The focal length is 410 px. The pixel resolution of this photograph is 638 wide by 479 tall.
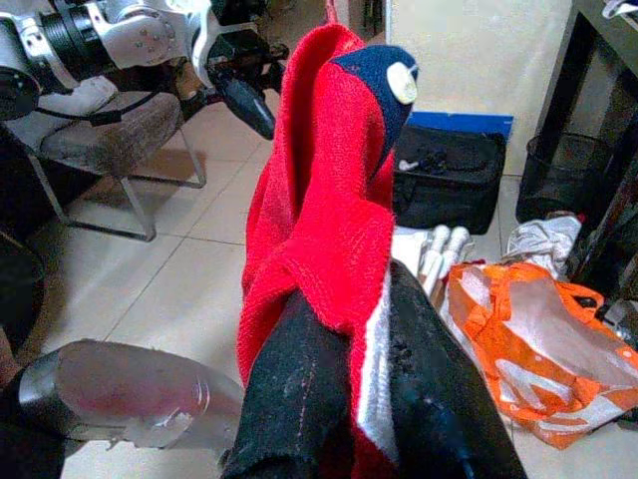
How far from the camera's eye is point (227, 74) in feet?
1.047

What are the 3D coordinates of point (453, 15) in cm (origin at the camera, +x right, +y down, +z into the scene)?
(39.6, -63.3, 116.4)

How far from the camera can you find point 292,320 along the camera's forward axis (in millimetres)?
66

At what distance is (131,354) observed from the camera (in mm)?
395

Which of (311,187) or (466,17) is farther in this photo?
(466,17)

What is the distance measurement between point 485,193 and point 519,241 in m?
0.162

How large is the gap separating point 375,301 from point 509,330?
0.730 m

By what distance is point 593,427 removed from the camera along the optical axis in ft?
2.315

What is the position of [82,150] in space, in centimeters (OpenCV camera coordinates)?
(-67.4, -23.8, 115.1)

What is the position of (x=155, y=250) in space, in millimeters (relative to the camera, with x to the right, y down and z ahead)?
(-525, 57, 1299)

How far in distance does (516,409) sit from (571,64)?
909 mm

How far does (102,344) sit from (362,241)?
38.9 centimetres

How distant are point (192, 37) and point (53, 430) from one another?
1.149ft

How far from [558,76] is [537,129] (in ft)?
0.594

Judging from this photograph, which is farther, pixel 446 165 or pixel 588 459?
pixel 446 165

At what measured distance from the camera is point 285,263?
0.074 m

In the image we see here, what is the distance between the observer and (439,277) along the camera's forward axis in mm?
1009

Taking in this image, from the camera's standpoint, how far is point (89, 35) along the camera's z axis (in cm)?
32.5

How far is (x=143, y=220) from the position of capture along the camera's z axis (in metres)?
1.286

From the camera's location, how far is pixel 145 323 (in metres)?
1.084

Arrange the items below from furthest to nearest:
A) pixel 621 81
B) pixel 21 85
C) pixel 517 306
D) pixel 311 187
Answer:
pixel 621 81
pixel 517 306
pixel 21 85
pixel 311 187

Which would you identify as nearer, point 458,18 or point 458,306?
point 458,306

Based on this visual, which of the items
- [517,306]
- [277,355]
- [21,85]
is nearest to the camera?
[277,355]
